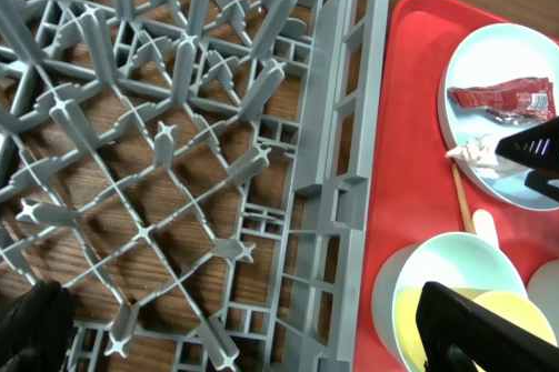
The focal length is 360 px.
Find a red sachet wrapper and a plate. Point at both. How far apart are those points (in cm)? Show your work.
Red sachet wrapper: at (517, 100), depth: about 34.1 cm
Plate: at (505, 53), depth: about 35.9 cm
Difference across the image: about 5.1 cm
Depth difference = 35.9 - 34.1 = 1.8 cm
Straight-line distance = sqrt(difference across the image^2 + depth difference^2) = sqrt(5.1^2 + 1.8^2) = 5.4 cm
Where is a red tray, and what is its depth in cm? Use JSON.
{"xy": [413, 199], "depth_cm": 31.7}
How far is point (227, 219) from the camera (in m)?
0.272
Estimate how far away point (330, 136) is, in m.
0.240
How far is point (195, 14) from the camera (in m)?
0.248
